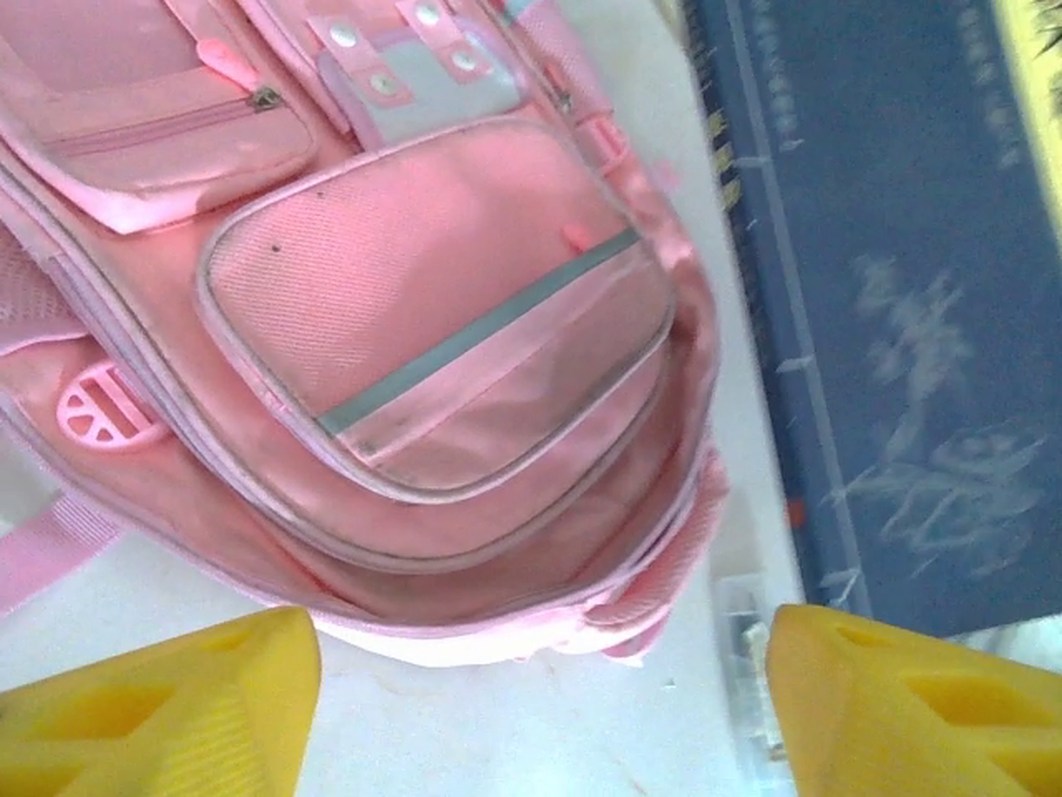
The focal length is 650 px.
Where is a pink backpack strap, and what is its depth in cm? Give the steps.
Position in the image: (57, 540)
Endpoints: (25, 521), (62, 576)
Span in pixels = √((62 − 25)² + (576 − 521)²) = 66 px
True span ≈ 2.4 cm
Distance = focal length × true span / span in pixels = 650 × 2.4 / 66 = 23.6 cm
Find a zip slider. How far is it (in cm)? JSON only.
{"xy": [216, 53], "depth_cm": 28.7}
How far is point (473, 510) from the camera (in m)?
0.270
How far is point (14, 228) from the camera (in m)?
0.221
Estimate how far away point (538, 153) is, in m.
0.359
